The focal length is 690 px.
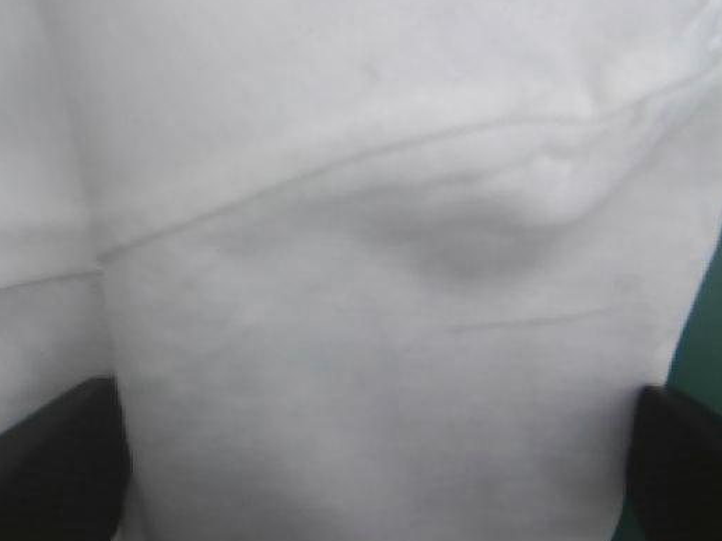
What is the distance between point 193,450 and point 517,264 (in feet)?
0.196

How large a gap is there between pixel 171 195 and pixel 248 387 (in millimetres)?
32

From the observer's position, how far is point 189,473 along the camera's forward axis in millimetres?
115

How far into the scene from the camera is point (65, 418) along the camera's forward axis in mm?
103

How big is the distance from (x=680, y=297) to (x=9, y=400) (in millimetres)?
113

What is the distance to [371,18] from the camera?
0.100 metres

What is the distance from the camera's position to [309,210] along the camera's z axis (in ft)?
0.336

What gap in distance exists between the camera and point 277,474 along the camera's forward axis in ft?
0.373

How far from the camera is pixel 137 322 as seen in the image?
0.108m

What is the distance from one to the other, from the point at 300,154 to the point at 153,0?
2.9cm

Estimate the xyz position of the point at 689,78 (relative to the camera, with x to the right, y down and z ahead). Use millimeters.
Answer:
(50, -29, 104)

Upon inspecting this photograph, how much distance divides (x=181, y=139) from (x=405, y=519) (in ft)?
0.243

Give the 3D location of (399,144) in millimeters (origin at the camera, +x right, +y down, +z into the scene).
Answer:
(6, -18, 100)

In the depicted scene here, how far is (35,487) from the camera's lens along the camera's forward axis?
9.3cm

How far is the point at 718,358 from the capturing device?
0.118 meters

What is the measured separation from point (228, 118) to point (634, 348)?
7.6 cm

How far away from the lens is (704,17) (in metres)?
0.103

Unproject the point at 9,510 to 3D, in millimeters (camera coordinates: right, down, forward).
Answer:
(-43, 29, 87)
